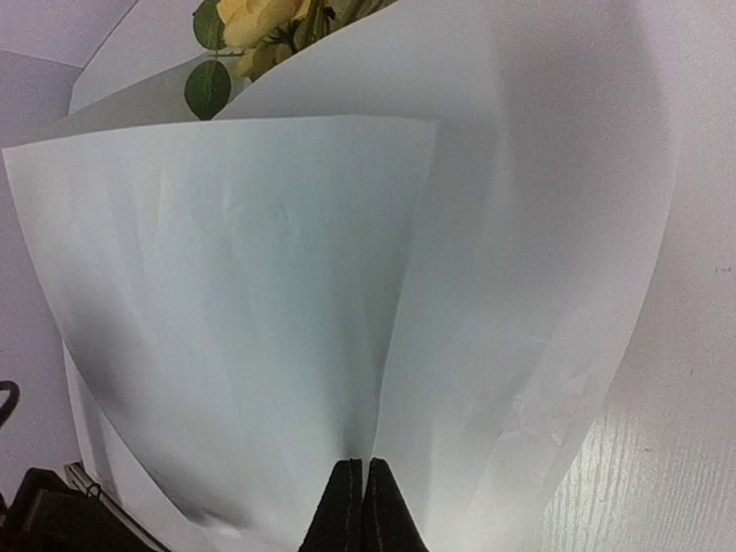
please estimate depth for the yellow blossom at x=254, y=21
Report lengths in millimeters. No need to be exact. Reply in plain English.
Judging by eye, the yellow blossom at x=254, y=21 is 158 mm from the camera.
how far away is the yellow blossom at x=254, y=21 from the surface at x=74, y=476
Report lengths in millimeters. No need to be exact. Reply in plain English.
Going straight from the surface at x=74, y=476 to the yellow blossom at x=254, y=21 covers 783 mm.
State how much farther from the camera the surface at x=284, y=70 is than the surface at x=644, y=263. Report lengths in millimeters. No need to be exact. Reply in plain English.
Along the optical axis, the surface at x=284, y=70 is offset behind the surface at x=644, y=263 by 35 mm.
